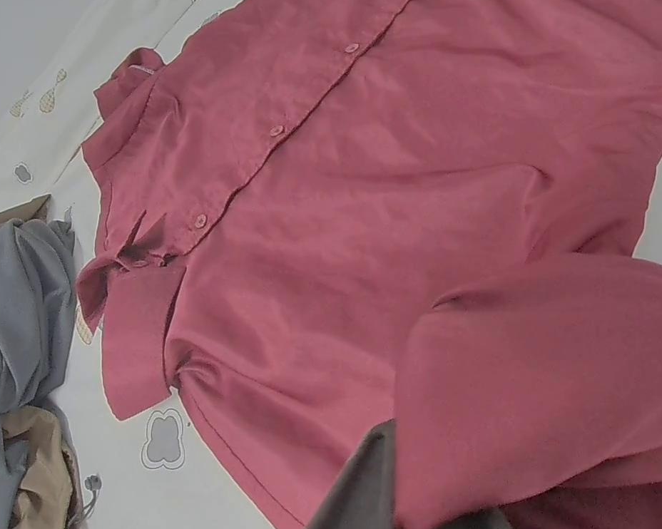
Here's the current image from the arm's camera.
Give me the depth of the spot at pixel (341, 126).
251 mm.
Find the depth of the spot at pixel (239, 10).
382 mm.
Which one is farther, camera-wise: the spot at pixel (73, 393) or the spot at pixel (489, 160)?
The spot at pixel (73, 393).
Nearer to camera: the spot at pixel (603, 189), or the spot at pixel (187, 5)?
The spot at pixel (603, 189).
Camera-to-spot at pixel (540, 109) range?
173 mm.
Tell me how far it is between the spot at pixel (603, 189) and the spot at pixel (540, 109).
61 mm.
